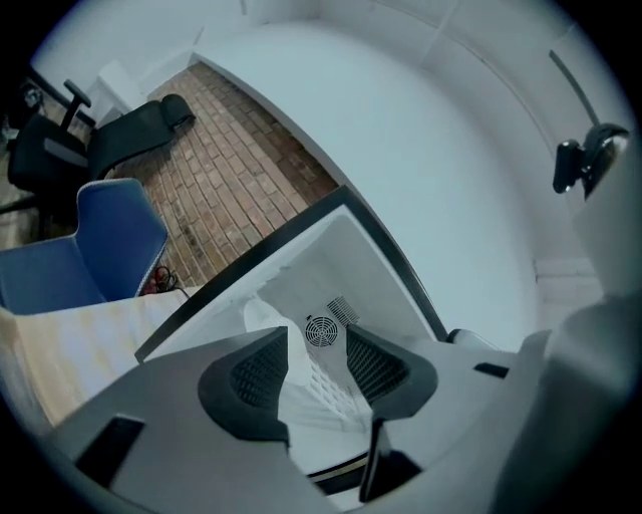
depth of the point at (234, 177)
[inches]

23.0

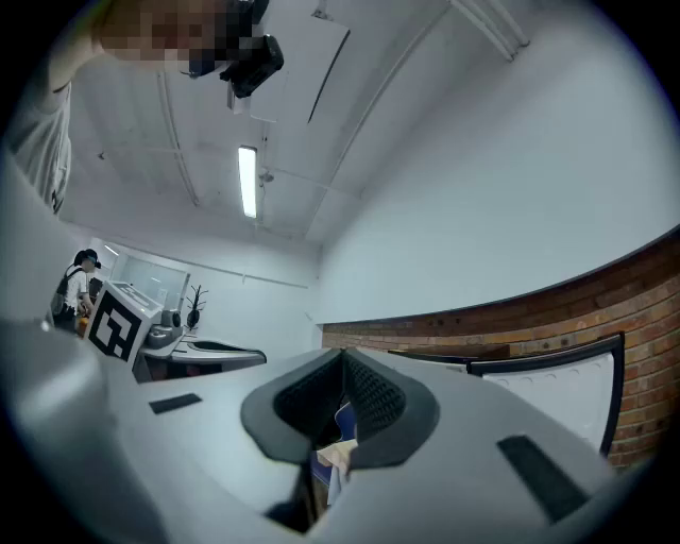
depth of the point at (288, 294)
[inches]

117.0

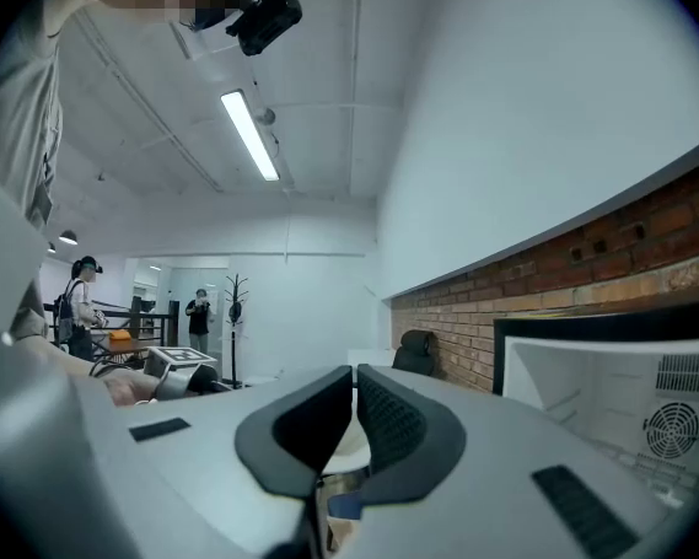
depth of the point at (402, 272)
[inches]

63.3

